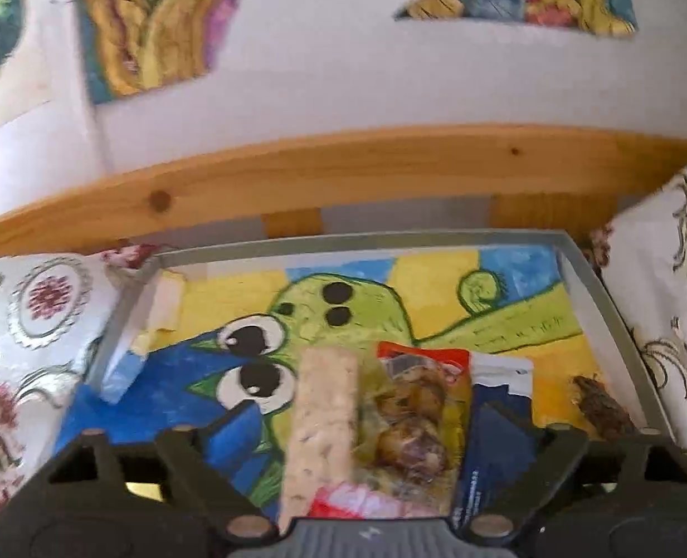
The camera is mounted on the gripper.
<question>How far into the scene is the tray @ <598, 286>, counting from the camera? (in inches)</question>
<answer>10.1 in</answer>
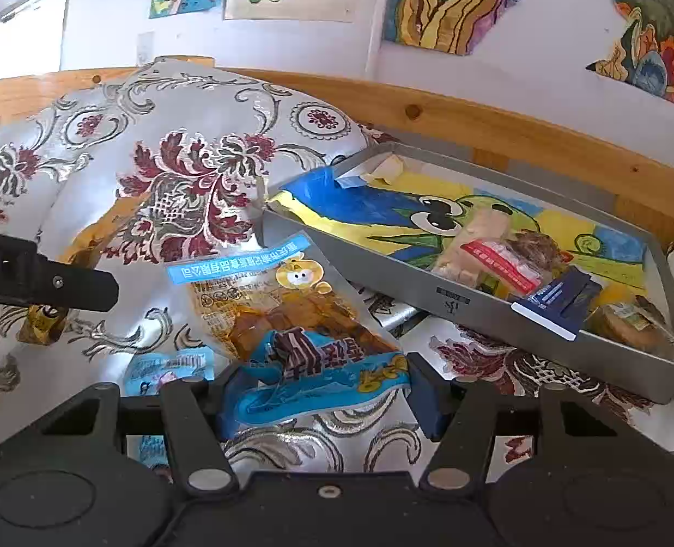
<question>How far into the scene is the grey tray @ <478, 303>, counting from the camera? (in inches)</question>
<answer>10.1 in</answer>
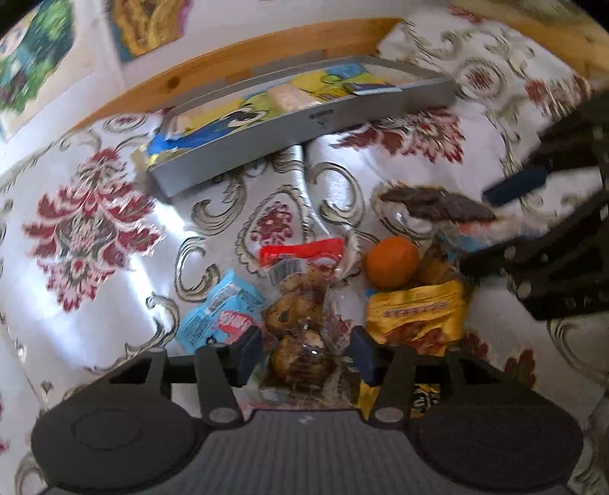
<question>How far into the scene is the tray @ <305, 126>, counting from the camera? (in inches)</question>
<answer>9.7 in</answer>
